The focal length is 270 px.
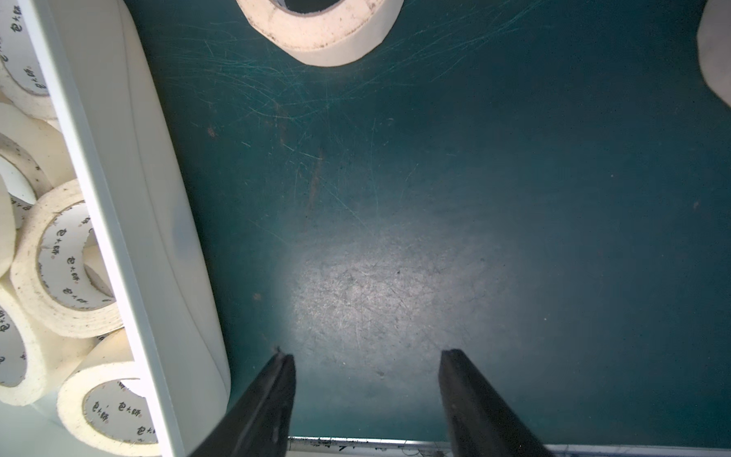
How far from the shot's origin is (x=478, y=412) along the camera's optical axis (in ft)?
0.226

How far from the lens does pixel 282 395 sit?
87 millimetres

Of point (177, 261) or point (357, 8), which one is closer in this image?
point (357, 8)

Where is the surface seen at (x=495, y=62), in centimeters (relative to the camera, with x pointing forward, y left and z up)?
(18.5, -8.8, 10.5)

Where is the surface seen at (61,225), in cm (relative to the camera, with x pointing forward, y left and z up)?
(21.5, 24.5, 0.2)

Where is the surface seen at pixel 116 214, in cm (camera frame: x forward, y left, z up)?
(16.4, 15.3, 0.8)

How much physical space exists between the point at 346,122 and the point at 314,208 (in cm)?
7.0

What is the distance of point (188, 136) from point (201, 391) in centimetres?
20.1

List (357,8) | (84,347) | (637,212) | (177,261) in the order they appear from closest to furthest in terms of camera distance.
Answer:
(357,8) < (637,212) < (177,261) < (84,347)

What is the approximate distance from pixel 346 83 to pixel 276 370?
0.620 ft

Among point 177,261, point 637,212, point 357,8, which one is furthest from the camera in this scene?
point 177,261

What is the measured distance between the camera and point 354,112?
20.9cm

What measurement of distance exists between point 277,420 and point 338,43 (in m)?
0.186

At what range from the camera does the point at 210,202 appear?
0.247 m

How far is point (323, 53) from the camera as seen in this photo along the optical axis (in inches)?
7.01

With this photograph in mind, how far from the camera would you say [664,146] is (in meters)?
0.177

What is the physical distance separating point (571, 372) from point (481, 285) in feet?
0.299

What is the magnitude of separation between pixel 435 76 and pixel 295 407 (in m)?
0.301

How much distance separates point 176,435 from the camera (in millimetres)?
187

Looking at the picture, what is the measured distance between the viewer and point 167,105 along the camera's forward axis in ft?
0.776

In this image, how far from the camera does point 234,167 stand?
236mm

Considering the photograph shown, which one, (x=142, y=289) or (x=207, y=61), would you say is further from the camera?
(x=207, y=61)
